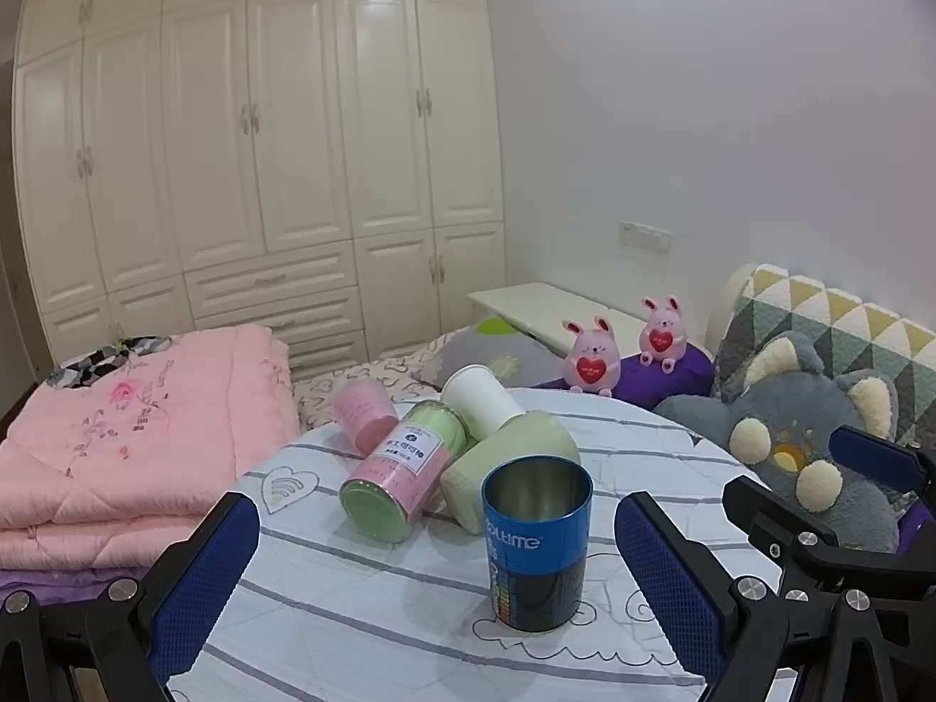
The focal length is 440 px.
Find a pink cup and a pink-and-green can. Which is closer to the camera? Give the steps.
Pink cup: pixel (362, 409), depth ≈ 44.4 cm
Pink-and-green can: pixel (404, 474), depth ≈ 33.6 cm
Compare the depths: 33.6 < 44.4
Closer: pink-and-green can
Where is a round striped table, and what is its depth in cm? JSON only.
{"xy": [385, 683], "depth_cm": 22.2}
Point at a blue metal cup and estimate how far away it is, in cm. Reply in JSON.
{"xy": [536, 541], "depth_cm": 22.0}
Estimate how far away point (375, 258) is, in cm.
198.0
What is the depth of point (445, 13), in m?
1.623
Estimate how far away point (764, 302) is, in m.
0.795
